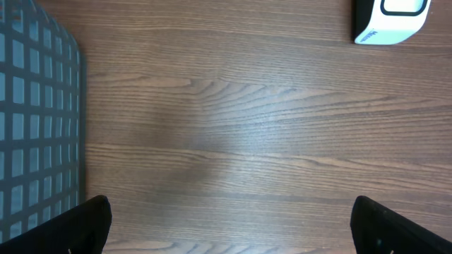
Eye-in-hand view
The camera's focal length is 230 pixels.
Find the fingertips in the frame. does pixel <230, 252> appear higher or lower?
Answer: lower
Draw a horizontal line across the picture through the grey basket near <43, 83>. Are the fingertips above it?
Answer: no
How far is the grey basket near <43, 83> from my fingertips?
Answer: roughly 286 mm
